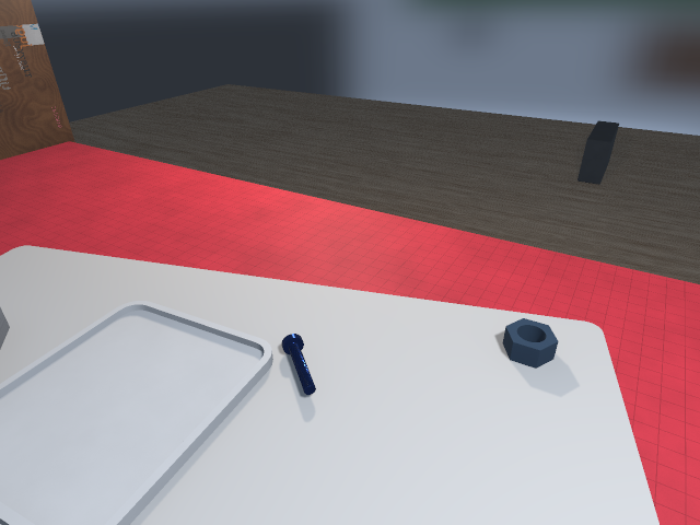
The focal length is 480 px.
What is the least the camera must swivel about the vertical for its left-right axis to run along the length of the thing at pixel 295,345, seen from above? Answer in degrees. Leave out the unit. 71
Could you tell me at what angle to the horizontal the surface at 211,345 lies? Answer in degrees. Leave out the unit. 0
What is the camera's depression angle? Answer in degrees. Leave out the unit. 31
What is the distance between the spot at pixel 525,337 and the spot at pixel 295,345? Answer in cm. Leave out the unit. 21
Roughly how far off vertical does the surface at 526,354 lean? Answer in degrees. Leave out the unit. 0
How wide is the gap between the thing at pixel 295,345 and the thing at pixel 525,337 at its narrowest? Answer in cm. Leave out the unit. 17
